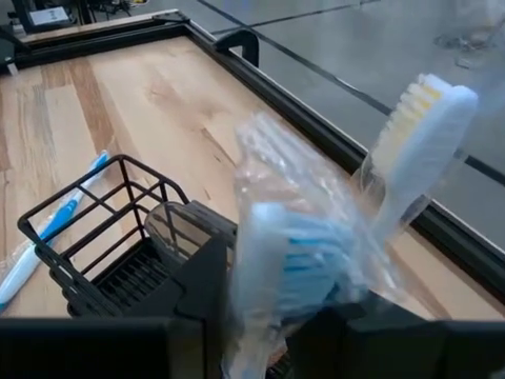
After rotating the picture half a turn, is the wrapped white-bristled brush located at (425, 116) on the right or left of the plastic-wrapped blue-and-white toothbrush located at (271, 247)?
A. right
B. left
B
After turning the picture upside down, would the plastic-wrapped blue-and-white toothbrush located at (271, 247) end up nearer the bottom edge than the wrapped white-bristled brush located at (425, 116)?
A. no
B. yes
A
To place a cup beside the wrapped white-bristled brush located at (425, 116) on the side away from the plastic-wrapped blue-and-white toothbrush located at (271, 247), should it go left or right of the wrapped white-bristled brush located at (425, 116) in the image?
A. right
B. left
A
